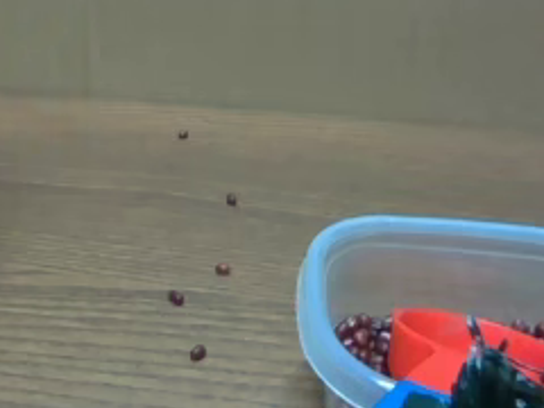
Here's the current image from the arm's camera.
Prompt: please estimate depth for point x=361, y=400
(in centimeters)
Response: Around 26.9cm.

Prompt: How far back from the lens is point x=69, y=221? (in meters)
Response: About 0.460m from the camera.

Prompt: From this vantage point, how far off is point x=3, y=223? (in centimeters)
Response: Somewhere near 44.9cm.

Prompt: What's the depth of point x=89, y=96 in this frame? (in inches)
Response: Point x=89, y=96 sits about 24.8in away.

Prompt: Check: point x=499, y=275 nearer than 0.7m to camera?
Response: yes

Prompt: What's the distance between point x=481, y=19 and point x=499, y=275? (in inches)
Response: That's roughly 11.5in.

